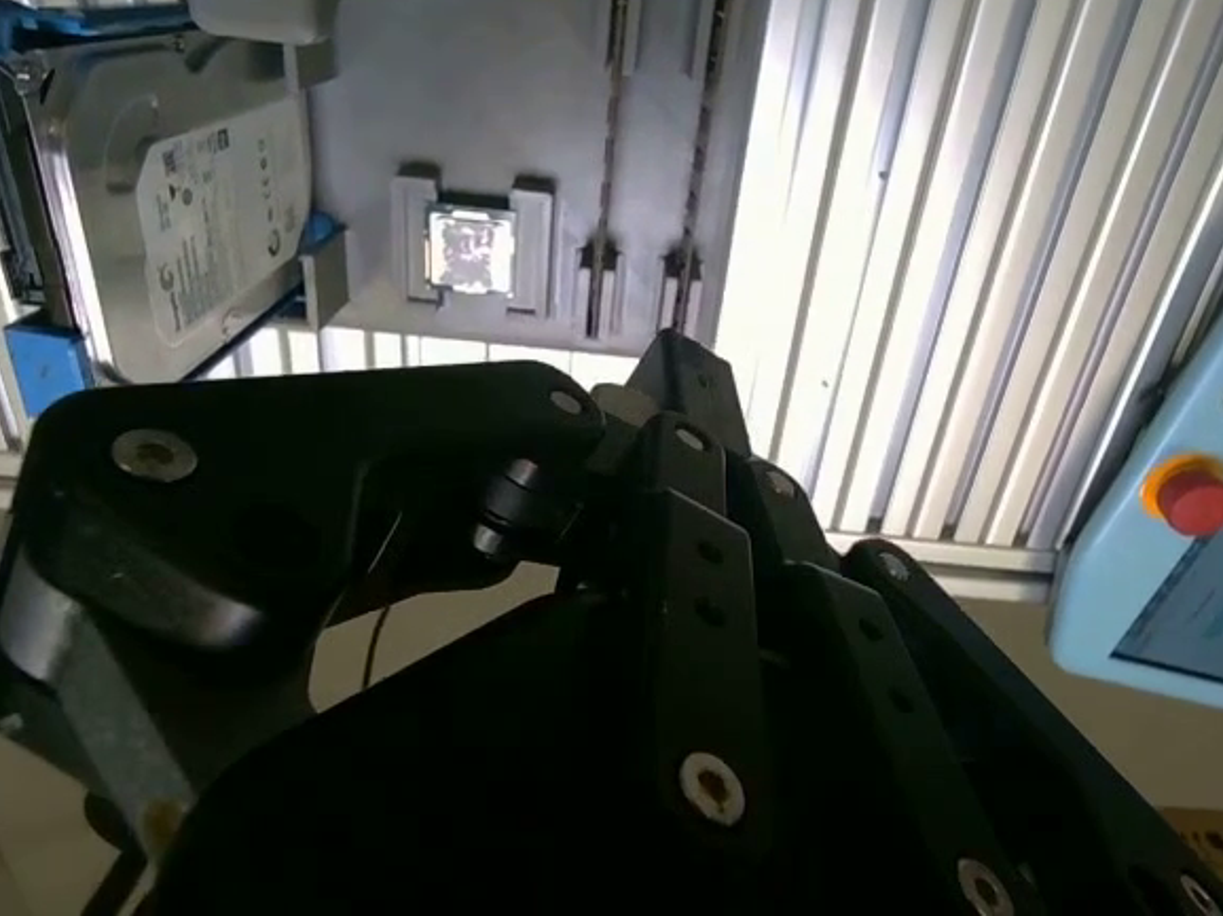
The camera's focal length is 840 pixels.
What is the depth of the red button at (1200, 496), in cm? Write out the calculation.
Physical span ~ 2.9 cm
Edges: (1171, 526), (1219, 478)
Span in pixels = sqrt((1219 - 1171)**2 + (526 - 478)**2) = 68 px
Distance from the camera = focal length * physical span / span in pixels = 840 * 2.9 / 68 = 35.8 cm
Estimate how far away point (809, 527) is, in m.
0.12
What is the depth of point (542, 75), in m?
0.32
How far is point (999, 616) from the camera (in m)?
0.46
